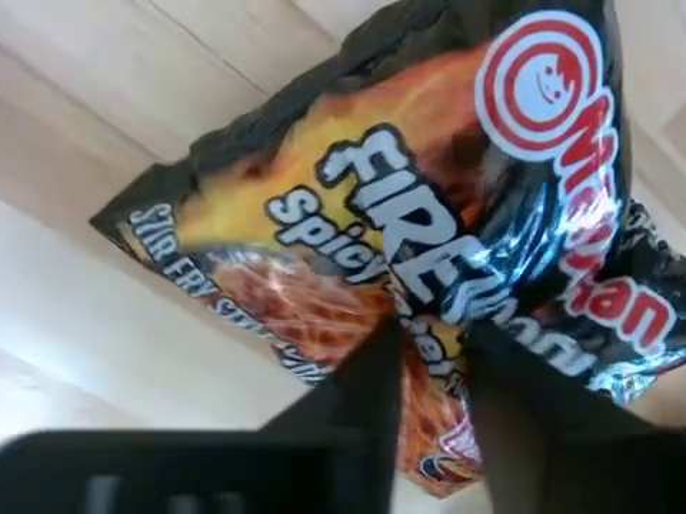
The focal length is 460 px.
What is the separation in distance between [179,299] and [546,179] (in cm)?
10.6

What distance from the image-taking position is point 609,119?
0.079m

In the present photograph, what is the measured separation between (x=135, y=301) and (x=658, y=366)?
13.7 cm

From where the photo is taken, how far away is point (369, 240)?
0.282 ft

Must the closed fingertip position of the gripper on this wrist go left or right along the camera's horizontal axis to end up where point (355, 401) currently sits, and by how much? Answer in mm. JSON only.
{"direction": "left", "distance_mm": 20}

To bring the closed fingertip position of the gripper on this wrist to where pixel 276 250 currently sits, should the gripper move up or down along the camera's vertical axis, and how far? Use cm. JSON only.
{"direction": "up", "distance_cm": 2.1}

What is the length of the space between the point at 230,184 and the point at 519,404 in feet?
0.213

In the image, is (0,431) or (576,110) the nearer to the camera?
(576,110)

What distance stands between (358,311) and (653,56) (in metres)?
0.101

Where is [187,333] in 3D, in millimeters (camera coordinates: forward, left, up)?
(143, 46, -23)

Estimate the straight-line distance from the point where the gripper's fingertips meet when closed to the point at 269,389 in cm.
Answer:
6.8

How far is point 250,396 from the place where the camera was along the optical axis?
15.3 cm

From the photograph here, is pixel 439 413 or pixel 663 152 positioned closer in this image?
pixel 439 413

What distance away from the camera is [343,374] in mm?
75

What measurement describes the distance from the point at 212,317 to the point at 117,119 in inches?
2.32

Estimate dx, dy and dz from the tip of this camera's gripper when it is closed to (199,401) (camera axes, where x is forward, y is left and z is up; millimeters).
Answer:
(46, 68, -28)

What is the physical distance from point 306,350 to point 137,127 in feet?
0.227

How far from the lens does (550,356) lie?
0.308 feet

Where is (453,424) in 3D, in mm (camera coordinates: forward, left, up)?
(102, -25, -38)

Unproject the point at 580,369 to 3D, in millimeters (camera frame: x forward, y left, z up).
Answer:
(94, -51, -24)

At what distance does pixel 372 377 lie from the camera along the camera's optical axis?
0.244 ft

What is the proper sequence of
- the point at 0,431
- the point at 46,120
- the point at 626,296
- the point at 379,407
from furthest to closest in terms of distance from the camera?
1. the point at 0,431
2. the point at 46,120
3. the point at 626,296
4. the point at 379,407

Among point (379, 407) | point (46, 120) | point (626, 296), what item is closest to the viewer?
point (379, 407)

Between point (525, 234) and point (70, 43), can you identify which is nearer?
point (525, 234)

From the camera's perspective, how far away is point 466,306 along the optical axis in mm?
89

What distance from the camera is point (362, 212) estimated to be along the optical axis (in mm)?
84

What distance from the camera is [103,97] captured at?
11.6 centimetres
